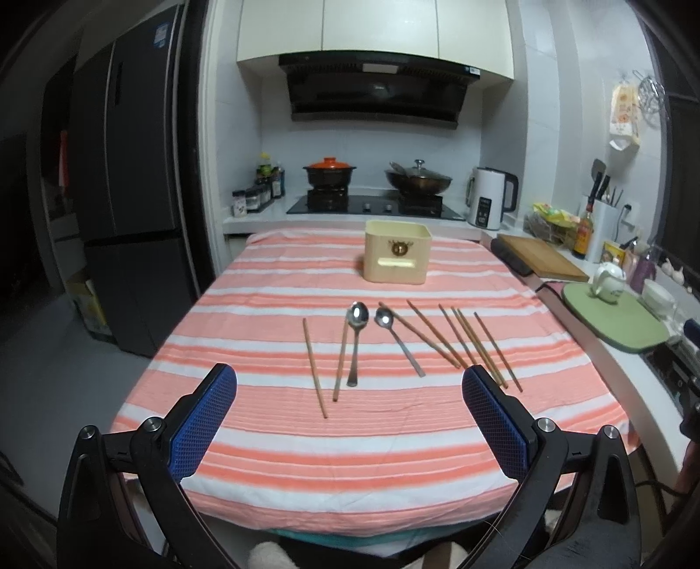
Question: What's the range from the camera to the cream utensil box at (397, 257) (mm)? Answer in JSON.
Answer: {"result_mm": 587}

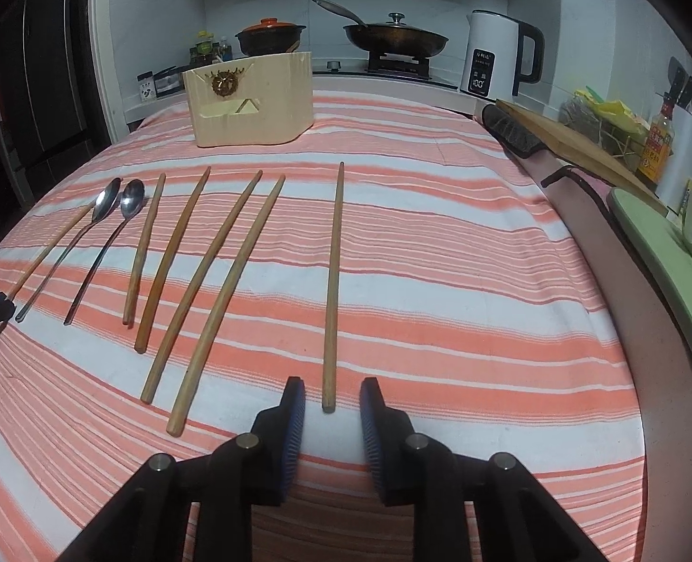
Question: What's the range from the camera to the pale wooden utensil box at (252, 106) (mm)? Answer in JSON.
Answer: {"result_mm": 284}

